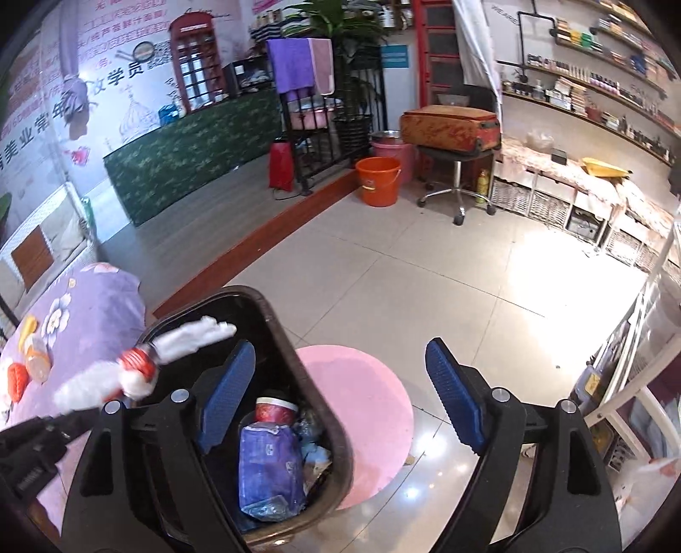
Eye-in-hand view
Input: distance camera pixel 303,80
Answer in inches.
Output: 45.4 inches
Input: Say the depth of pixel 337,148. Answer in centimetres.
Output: 180.9 centimetres
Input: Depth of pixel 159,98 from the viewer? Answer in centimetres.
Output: 169.1 centimetres
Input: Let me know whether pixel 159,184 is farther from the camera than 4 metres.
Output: no
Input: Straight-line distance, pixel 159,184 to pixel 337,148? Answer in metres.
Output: 1.596 metres
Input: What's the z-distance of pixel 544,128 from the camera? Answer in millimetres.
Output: 1117 millimetres
